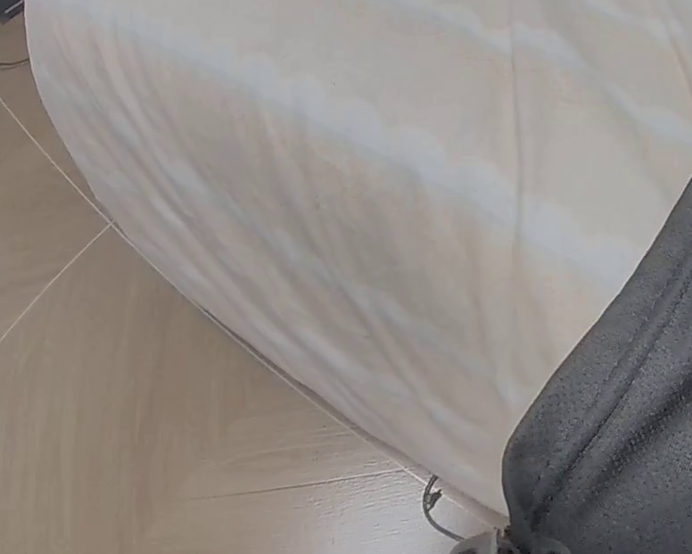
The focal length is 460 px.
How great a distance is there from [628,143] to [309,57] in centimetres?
13.6

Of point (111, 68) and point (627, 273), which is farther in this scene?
point (111, 68)

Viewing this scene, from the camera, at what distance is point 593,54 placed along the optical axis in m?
0.18

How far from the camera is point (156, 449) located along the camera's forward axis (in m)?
0.56

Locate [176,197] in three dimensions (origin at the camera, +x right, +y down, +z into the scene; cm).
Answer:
(-11.1, -5.1, 30.9)

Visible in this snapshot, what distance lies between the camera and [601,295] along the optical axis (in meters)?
0.13

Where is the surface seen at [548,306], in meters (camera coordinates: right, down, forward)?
(0.066, 0.009, 0.142)

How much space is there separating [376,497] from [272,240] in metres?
0.36

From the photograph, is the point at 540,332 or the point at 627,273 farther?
the point at 540,332

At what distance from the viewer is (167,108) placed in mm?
251

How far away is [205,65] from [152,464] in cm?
49.4

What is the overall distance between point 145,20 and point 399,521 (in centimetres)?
49.0

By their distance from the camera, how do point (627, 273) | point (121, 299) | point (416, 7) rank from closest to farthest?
point (627, 273) → point (416, 7) → point (121, 299)

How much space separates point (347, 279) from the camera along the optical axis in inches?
8.36

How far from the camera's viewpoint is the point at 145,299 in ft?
2.23

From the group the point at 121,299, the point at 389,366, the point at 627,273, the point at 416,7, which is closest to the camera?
the point at 627,273

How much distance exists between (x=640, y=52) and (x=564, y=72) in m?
0.05

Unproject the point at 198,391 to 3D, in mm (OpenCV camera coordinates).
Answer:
(-190, 139, 593)

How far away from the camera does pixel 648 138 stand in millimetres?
146

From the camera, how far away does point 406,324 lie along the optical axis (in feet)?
0.66

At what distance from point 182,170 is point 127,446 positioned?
1.439ft

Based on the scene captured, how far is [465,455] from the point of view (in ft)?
0.87
